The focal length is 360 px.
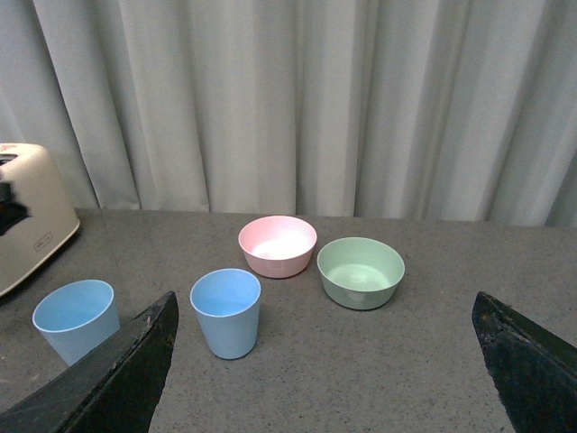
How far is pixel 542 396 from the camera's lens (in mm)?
76

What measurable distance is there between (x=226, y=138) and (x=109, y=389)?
1.983ft

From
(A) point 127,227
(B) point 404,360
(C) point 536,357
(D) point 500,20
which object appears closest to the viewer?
(C) point 536,357

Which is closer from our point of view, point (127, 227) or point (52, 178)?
point (52, 178)

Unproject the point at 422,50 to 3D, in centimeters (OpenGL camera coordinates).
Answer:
(20.5, 26.3, -54.9)

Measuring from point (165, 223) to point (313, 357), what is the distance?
15.92 inches

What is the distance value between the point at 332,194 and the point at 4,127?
0.606m

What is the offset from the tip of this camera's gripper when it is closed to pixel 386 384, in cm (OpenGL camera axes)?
(9.8, -15.5, -28.7)

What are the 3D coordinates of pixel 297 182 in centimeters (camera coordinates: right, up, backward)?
(1.6, 7.5, -70.9)

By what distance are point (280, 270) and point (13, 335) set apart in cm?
35.4

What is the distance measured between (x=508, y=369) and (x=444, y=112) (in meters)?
0.638

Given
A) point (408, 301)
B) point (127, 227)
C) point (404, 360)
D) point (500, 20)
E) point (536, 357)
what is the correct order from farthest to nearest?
point (127, 227) → point (500, 20) → point (408, 301) → point (404, 360) → point (536, 357)

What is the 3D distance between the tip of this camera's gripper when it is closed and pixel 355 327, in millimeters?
383

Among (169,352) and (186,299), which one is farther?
(186,299)

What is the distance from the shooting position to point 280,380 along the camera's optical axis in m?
0.393

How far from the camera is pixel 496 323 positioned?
8.9 centimetres

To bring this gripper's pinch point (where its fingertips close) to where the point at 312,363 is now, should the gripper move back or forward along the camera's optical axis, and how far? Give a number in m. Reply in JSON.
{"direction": "forward", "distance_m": 0.310}

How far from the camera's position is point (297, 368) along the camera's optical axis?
405mm

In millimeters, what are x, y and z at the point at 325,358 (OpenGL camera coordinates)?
(42, -160, -417)

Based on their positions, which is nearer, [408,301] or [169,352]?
[169,352]

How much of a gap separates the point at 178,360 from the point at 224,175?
0.366 meters

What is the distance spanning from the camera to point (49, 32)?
0.533m

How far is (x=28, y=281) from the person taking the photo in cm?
54.1

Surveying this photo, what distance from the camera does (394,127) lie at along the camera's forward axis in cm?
63.5

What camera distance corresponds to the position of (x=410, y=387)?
1.259 ft

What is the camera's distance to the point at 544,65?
1.884ft

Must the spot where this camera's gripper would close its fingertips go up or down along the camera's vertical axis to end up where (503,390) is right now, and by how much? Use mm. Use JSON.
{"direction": "down", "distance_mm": 19}
